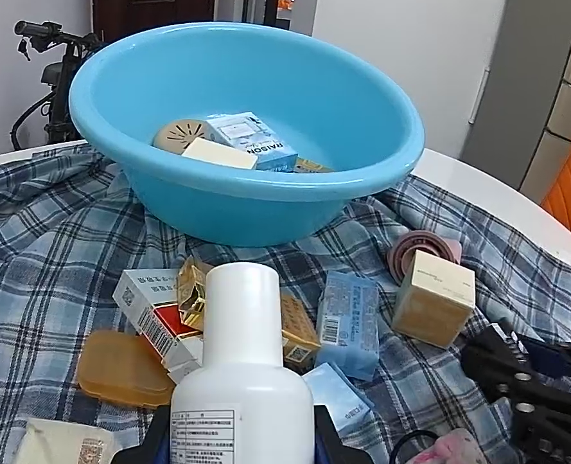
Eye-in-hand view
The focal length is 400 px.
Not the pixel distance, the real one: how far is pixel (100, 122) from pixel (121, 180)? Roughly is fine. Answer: 154 millimeters
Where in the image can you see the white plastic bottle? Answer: (241, 433)
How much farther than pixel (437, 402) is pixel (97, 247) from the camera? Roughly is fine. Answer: 58 millimeters
